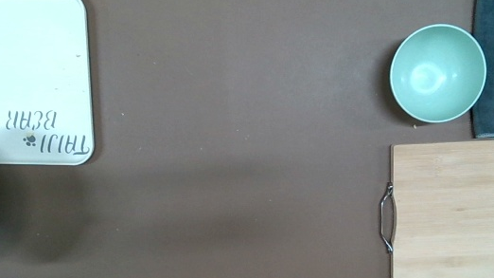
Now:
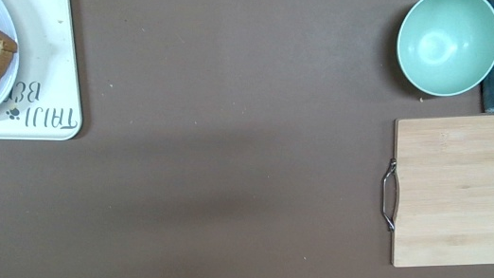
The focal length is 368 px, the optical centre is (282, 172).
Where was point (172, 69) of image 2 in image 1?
[180, 99]
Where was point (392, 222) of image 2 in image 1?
[390, 244]
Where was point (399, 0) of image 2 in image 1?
[391, 35]
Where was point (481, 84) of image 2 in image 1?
[470, 112]
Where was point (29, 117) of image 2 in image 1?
[45, 143]
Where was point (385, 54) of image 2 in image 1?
[379, 84]
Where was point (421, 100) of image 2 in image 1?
[415, 126]
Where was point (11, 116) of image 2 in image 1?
[28, 142]
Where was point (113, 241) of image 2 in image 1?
[119, 263]
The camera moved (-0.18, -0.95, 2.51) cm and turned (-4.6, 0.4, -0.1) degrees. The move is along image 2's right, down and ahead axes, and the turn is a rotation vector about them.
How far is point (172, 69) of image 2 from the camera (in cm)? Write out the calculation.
In image 1: (180, 99)
Lens distortion: small
With the camera's turn undone = (180, 99) rotated by (4.6, -0.4, 0.1) degrees = (175, 67)
Disparity in x = 175 − 172 = 3 px, too small to triangulate
Depth ≈ 53.4 cm
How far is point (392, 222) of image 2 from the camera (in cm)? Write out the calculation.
In image 1: (390, 244)
Lens distortion: small
With the camera's turn undone = (390, 244) rotated by (4.6, -0.4, 0.1) degrees = (386, 214)
Disparity in y = 214 − 222 = -8 px, too small to triangulate
Depth ≈ 57.5 cm
